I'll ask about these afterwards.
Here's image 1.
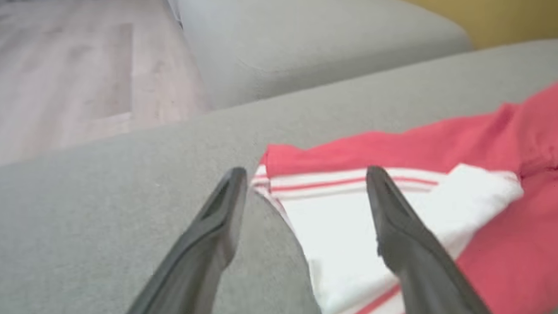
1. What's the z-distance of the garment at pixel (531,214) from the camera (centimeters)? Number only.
18.3
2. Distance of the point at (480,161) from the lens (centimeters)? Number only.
20.6
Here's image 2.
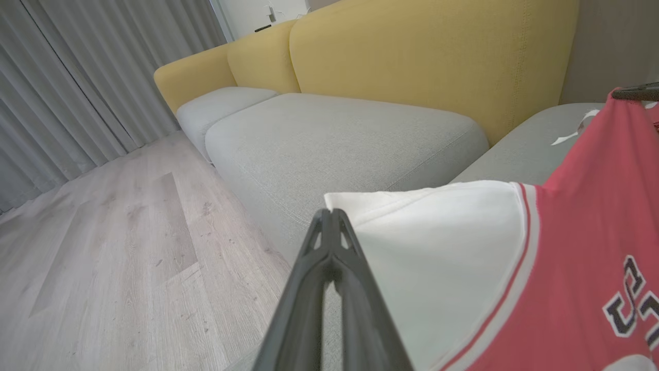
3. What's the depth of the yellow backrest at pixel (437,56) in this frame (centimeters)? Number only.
68.1
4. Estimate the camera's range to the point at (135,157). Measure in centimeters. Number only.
244.5
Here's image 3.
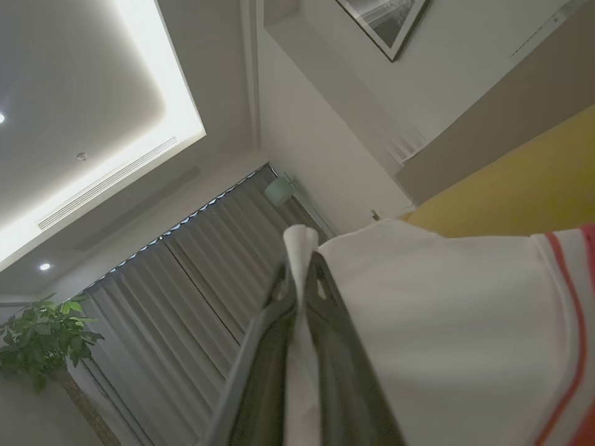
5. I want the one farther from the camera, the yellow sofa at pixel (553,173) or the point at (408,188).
point at (408,188)
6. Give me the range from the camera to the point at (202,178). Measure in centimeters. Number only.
352.4
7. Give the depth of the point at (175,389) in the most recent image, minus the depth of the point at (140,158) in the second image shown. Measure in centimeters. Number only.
66.1
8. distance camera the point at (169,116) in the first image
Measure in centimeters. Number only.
104.6
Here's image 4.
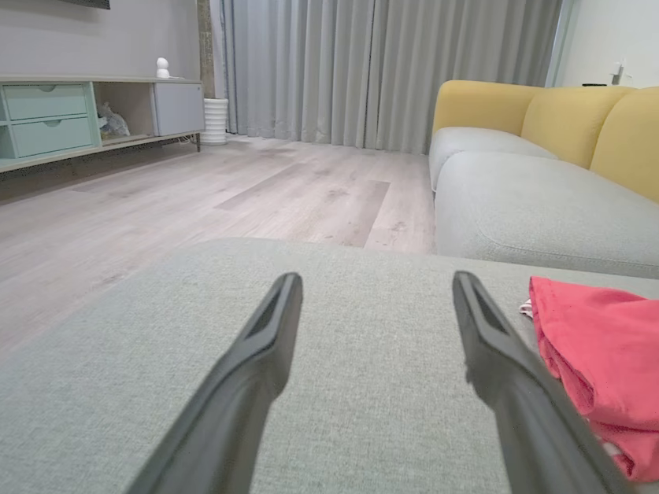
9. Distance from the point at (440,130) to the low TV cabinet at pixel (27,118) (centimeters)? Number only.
222.0
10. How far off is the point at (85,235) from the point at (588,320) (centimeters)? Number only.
156.5
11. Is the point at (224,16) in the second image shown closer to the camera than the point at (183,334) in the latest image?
no
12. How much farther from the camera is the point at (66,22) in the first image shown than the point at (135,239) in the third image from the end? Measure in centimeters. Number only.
82.6
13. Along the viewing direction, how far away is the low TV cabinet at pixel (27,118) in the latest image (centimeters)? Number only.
169.1
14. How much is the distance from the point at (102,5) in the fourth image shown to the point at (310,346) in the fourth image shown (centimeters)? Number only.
270.1
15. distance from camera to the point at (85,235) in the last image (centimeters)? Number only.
142.9
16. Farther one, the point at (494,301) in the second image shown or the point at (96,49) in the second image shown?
point at (96,49) in the second image shown
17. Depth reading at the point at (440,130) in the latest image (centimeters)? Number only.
260.7
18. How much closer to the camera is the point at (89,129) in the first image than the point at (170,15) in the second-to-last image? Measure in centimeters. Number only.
74.1
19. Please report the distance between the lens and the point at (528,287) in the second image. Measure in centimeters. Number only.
15.5
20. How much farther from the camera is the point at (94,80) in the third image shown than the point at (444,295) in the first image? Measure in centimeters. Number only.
184.2
